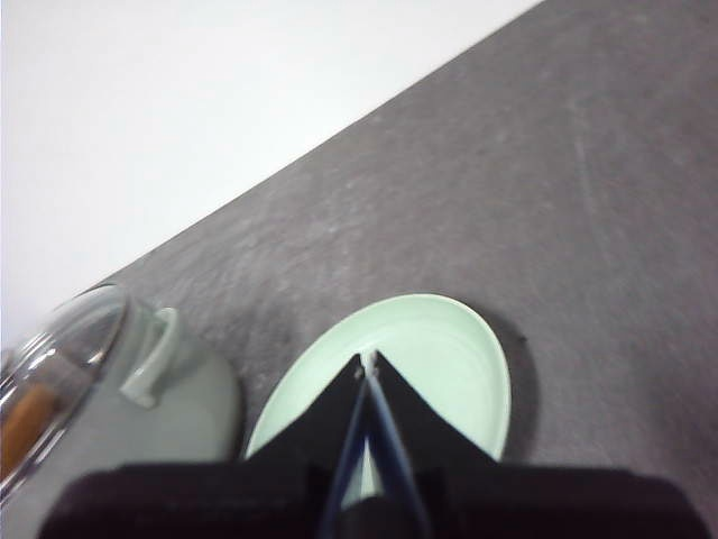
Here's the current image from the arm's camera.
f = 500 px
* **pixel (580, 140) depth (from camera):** 16.7 inches
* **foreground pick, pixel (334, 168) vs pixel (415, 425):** pixel (415, 425)
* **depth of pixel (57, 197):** 36.0 inches
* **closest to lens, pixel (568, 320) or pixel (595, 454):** pixel (595, 454)
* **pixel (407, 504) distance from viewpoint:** 3.1 inches
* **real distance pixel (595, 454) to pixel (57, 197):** 38.0 inches
